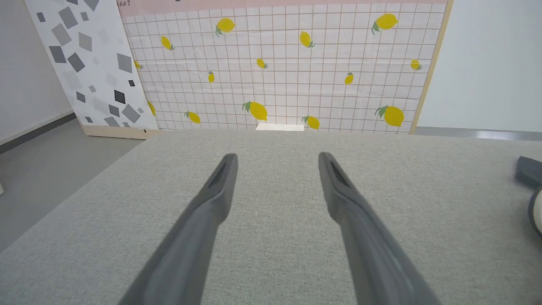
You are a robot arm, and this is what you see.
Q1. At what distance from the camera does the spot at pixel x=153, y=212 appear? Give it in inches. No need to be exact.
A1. Roughly 11in.

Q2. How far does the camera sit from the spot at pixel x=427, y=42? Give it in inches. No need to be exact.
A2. Roughly 29in.

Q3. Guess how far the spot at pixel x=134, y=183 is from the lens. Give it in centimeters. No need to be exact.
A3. Roughly 33cm.

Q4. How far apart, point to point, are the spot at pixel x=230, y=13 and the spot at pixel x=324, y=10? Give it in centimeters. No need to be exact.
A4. Roughly 35cm.

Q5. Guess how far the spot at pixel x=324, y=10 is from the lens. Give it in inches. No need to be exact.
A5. Roughly 29in.

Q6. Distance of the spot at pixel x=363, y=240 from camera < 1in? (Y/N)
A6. N.

